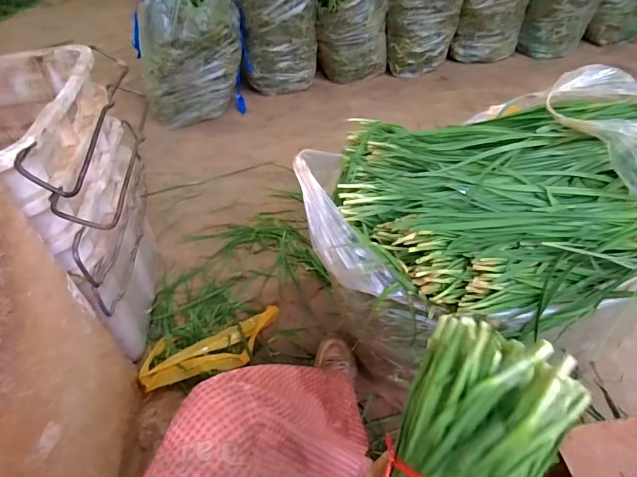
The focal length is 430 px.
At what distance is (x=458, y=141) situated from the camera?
66.6cm

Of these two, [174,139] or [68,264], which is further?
[174,139]

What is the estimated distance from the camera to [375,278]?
542 mm

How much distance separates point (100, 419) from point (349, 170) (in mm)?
564

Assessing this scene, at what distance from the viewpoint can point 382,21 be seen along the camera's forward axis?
1601 mm

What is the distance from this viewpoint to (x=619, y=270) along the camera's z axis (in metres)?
0.552

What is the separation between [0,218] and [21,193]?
0.070m

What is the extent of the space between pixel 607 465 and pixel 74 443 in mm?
717

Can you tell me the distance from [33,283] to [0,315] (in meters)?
0.096

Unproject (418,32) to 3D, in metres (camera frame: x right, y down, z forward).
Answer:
(0.388, -0.801, 1.641)

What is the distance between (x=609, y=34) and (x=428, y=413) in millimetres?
2055

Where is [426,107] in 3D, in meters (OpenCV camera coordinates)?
(0.420, -0.509, 1.648)

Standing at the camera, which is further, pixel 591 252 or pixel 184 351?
pixel 184 351

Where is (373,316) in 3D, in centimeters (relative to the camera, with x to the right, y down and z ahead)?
(8.0, 11.3, 62.4)

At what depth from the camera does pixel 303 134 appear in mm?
1478

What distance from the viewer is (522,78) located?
171.1 cm

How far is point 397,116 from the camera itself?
1609mm

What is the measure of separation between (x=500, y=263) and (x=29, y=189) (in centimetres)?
66.9

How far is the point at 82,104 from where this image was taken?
0.782 m

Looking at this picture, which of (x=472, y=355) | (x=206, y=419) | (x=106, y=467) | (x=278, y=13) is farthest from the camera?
(x=278, y=13)

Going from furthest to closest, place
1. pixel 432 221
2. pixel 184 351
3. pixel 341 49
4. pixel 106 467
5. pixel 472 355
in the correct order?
pixel 341 49, pixel 184 351, pixel 106 467, pixel 432 221, pixel 472 355

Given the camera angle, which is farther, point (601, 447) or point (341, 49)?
point (341, 49)

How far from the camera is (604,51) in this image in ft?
5.815
